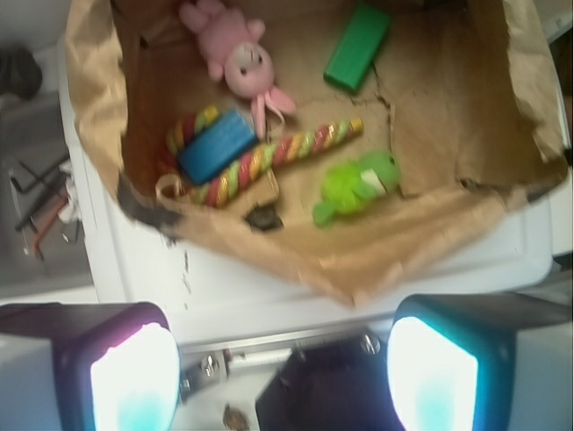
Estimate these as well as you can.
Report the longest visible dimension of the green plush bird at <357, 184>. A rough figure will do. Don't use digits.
six centimetres
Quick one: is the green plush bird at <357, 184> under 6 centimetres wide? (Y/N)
Y
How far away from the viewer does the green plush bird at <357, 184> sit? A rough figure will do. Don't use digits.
twenty-one centimetres
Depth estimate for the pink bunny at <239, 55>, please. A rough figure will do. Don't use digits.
twenty centimetres
